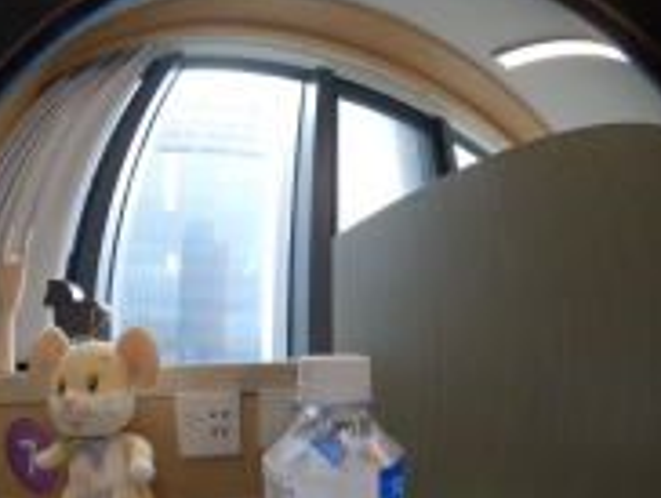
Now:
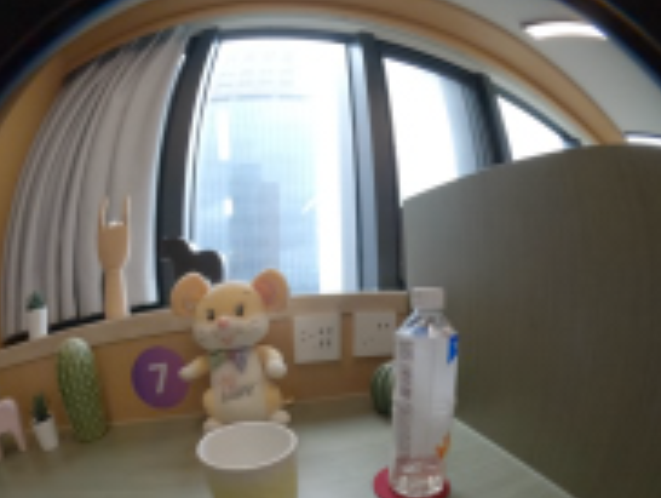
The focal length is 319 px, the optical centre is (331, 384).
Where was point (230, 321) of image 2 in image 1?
[77, 399]
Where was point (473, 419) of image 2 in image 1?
out of view
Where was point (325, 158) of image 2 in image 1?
[261, 206]
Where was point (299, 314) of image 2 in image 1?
[183, 390]
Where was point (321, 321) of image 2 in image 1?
[214, 401]
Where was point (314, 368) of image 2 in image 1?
[206, 464]
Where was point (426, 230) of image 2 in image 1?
[360, 276]
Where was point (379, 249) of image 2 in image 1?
[311, 311]
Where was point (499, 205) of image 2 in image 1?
[470, 223]
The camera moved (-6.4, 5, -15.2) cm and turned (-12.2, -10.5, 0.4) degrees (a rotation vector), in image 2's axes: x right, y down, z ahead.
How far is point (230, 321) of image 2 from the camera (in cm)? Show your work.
Match in image 1: (77, 399)
Lens distortion: too large to triangulate
Depth by eye: about 43.9 cm
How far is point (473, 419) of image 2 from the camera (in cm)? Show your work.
Match in image 1: out of view, so can't triangulate
Depth by eye: about 46.2 cm
